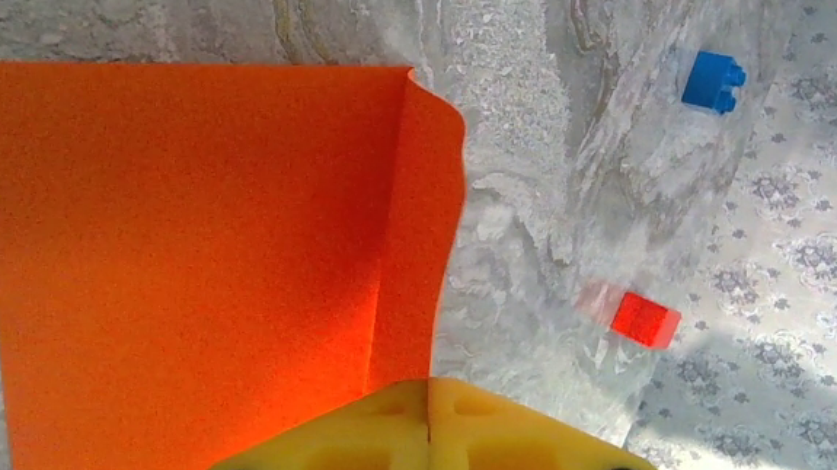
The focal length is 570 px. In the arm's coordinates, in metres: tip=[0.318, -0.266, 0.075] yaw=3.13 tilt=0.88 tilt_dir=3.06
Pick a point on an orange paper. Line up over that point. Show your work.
Orange paper: at (220, 239)
Going straight down, the gripper lands at: (230, 280)
Offset right in the picture: about 0.000 m
Offset up in the picture: about 0.011 m
Picture right, in the arm's axes = (cos(yaw), sin(yaw)) = (cos(3.13), sin(3.13)) = (-1.000, 0.012)
Picture up, in the arm's axes = (-sin(yaw), cos(yaw)) = (-0.012, -1.000)
Move = offset right * picture right + offset up * picture up = 0.000 * (-1.000, 0.012) + 0.011 * (-0.012, -1.000) = (0.000, -0.011) m
New position = tip + move = (0.318, -0.266) + (0.000, -0.011) = (0.318, -0.277) m
Length of the move = sqrt(0.000^2 + (-0.011)^2) = 0.011 m
Lined up before moving (within 0.02 m)? 0.011 < 0.02, so yes
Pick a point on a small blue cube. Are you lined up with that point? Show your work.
Small blue cube: at (718, 74)
Going straight down, the gripper lands at: (230, 280)
Offset right in the picture: about 0.314 m
Offset up in the picture: about -0.024 m, ignoring height (the point only appears above the landing spot because of the viewpoint)
Picture right, in the arm's axes = (cos(yaw), sin(yaw)) = (cos(3.13), sin(3.13)) = (-1.000, 0.012)
Picture up, in the arm's axes = (-sin(yaw), cos(yaw)) = (-0.012, -1.000)
Move = offset right * picture right + offset up * picture up = 0.314 * (-1.000, 0.012) + (-0.024) * (-0.012, -1.000) = (-0.314, 0.028) m
New position = tip + move = (0.318, -0.266) + (-0.314, 0.028) = (0.004, -0.238) m
Length of the move = sqrt((-0.314)^2 + 0.028^2) = 0.315 m
Lined up (within 0.02 m)? 0.315 >= 0.02, so no
